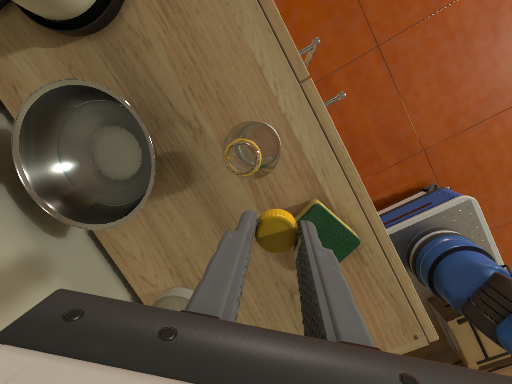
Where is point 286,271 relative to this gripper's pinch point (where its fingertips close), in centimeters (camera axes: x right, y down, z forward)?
(3.8, 10.9, 26.5)

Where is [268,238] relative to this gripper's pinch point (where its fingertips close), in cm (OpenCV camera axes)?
(-0.6, 0.4, -1.0)

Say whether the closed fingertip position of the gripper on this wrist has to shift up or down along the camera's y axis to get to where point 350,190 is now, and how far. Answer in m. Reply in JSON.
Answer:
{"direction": "up", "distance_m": 0.032}

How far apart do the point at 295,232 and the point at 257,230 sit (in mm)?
27

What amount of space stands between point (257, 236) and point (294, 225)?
0.028 m

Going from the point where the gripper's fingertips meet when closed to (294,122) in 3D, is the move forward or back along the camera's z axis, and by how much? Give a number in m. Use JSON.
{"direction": "forward", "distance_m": 0.206}

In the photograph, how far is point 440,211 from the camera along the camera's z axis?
3.113 feet

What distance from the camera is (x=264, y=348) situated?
0.066 m

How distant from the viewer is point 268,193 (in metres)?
0.441

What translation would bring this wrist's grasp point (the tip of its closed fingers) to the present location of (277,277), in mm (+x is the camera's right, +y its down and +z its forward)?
(22, 120, 269)

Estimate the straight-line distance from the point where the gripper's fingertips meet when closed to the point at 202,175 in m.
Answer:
0.265

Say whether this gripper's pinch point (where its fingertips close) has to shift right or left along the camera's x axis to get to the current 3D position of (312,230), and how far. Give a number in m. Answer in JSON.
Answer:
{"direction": "right", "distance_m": 0.023}

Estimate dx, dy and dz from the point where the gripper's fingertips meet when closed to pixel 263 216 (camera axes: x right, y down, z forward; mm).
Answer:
(-10, -11, -8)

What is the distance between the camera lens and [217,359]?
6.1cm

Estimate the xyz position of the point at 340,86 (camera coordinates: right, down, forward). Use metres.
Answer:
(0.352, -0.439, 1.130)

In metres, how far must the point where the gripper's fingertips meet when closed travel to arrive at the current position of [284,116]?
0.252

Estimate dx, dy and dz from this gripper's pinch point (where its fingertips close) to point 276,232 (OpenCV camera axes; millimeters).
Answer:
(-1, 0, -12)

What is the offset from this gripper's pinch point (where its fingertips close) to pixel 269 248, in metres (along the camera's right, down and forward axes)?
(-0.005, 0.012, -0.009)

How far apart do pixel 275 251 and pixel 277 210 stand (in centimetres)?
3.0

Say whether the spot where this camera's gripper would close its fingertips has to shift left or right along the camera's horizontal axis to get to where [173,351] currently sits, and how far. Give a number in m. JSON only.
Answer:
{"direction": "left", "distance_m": 0.034}
